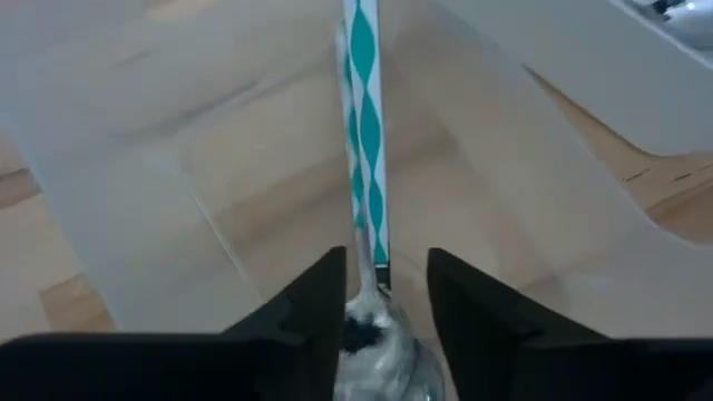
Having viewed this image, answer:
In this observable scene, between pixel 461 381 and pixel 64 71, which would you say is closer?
pixel 461 381

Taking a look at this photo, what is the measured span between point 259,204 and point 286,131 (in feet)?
0.121

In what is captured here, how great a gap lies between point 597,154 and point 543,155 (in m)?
0.028

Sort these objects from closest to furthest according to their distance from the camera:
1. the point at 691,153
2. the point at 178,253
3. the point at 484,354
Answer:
1. the point at 484,354
2. the point at 178,253
3. the point at 691,153

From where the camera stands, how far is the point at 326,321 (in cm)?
7.2

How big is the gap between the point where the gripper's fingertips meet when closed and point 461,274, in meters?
0.028

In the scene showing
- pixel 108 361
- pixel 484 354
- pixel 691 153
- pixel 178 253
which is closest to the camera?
pixel 108 361

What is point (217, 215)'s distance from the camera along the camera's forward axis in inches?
6.41

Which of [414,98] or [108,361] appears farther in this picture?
[414,98]

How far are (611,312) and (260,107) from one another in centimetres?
19.0

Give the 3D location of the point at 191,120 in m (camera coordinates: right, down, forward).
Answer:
(-0.079, -0.039, 0.170)

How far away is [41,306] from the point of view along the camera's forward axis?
152mm

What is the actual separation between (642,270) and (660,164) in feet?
0.180

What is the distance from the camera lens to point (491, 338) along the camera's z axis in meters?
0.067

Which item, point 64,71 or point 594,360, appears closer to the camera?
point 594,360

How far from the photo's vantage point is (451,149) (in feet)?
0.573

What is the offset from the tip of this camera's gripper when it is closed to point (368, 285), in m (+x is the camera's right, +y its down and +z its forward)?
(-0.006, 0.015, 0.041)

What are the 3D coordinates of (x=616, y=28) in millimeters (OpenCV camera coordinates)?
(133, -91, 184)

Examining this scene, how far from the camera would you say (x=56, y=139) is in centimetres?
16.5

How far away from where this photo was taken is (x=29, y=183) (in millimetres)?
161

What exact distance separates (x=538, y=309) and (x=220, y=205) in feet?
0.452

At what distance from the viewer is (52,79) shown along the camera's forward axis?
0.560 ft

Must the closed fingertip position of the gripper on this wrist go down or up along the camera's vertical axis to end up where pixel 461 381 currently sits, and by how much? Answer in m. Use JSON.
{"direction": "down", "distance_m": 0.021}

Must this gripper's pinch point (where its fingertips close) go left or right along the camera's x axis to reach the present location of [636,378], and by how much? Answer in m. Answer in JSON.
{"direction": "right", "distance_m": 0.019}

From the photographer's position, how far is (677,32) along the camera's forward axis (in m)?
0.174

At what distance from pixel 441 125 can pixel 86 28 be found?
182mm

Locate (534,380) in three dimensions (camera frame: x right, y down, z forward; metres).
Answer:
(0.027, 0.027, 0.054)
